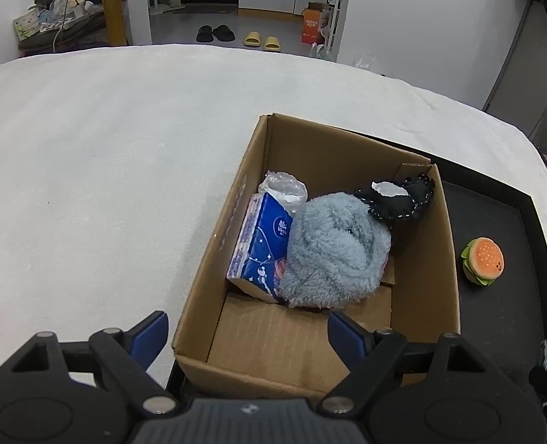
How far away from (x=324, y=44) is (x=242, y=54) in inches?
53.84

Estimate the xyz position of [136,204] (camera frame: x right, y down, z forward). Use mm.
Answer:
(-140, -19, 294)

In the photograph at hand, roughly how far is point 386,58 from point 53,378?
1642 mm

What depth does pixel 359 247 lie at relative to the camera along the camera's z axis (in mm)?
204

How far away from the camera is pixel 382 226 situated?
21.5cm

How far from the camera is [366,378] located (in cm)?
7.0

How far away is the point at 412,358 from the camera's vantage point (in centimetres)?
8.7

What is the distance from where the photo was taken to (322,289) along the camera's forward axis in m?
0.199

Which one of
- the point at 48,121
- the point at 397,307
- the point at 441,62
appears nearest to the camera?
the point at 397,307

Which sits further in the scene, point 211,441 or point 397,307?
point 397,307

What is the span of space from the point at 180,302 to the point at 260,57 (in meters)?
0.533

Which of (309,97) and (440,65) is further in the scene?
(440,65)

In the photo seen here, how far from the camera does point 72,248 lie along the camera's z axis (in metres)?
0.252

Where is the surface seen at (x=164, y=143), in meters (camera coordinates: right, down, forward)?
(-0.135, -0.101, 0.363)

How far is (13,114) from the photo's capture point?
40.5 cm

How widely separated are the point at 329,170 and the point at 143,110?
1.014 ft

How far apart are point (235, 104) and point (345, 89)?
0.215 meters

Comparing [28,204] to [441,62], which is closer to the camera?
[28,204]

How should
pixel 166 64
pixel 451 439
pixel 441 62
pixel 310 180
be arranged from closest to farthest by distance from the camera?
pixel 451 439
pixel 310 180
pixel 166 64
pixel 441 62

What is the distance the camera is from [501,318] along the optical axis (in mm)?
255

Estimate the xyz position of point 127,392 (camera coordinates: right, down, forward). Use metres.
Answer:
(-0.034, 0.040, 0.058)

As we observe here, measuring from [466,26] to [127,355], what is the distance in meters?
1.715

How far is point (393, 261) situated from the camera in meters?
0.263
